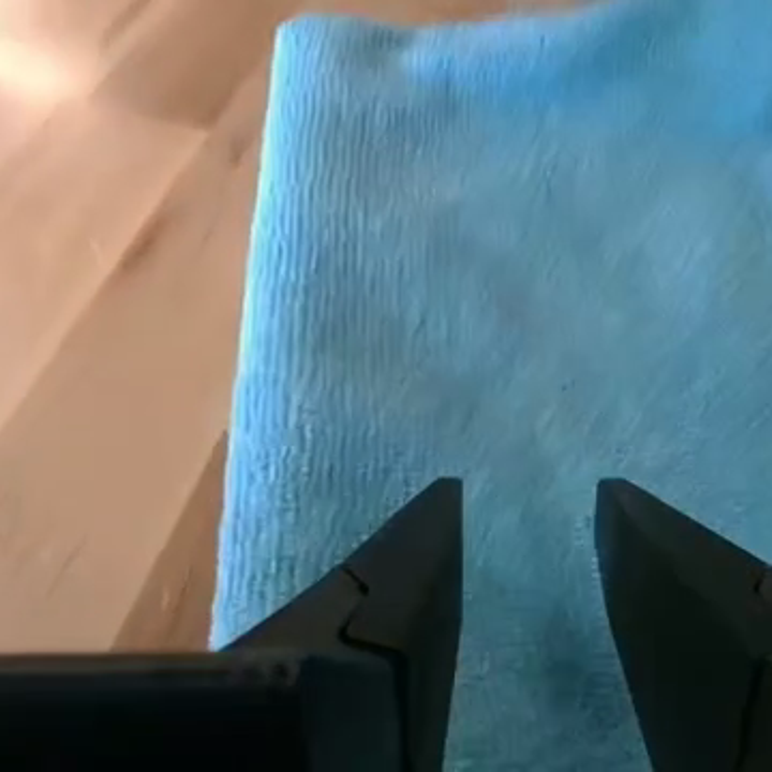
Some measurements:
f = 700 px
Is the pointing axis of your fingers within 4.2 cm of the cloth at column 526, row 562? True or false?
true

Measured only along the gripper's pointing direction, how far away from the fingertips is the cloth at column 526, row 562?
about 0.6 in

